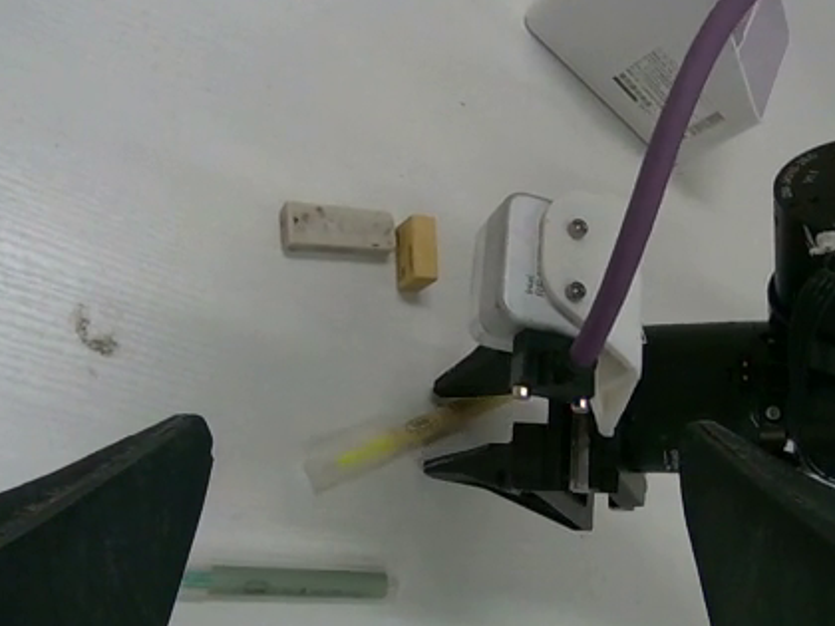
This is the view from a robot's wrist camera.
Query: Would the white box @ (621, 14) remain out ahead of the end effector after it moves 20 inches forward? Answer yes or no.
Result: No
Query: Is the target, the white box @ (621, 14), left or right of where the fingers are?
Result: right
